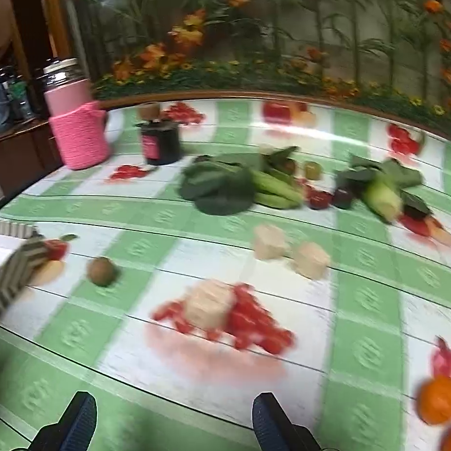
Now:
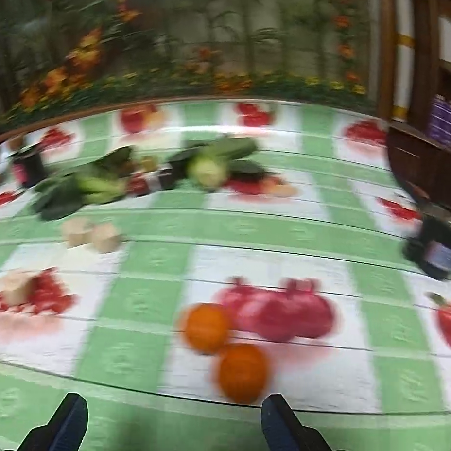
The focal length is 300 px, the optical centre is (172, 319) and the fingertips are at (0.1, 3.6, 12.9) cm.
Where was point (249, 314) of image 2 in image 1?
out of view
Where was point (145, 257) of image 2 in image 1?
[356, 295]
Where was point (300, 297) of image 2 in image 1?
out of view
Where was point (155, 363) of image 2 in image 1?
[394, 432]
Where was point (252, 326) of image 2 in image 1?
out of view
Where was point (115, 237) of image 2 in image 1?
[326, 263]
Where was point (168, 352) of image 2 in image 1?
[402, 420]
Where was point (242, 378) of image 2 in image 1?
out of view
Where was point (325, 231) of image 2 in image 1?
out of view
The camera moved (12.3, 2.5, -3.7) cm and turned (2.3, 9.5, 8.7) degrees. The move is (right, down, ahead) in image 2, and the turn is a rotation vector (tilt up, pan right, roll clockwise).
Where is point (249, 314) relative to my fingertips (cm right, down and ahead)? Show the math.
Match in image 1: out of view, so can't triangulate
Depth ≈ 20.0 cm
Right of the camera = (x - centre x) × depth / focal length = (249 - 172) × 20.0 / 300 = 5.1 cm
Down from the camera = (y - centre y) × depth / focal length = (314 - 319) × 20.0 / 300 = -0.3 cm
Offset = (right, down, depth) - fingertips = (5.1, -0.3, 20.0) - (0.1, 3.6, 12.9) = (5.0, -3.9, 7.1) cm
Would the fingertips close on that exact spot? no
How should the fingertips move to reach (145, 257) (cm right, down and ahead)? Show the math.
Match in image 1: (356, 295)
Lens distortion: too large to triangulate
Depth ≈ 25.0 cm
Right of the camera ≈ -2.4 cm
Down from the camera ≈ -5.3 cm
Offset = (right, down, depth) - fingertips = (-2.4, -5.3, 25.0) - (0.1, 3.6, 12.9) = (-2.5, -8.9, 12.1) cm
Would the fingertips close on that exact spot? no
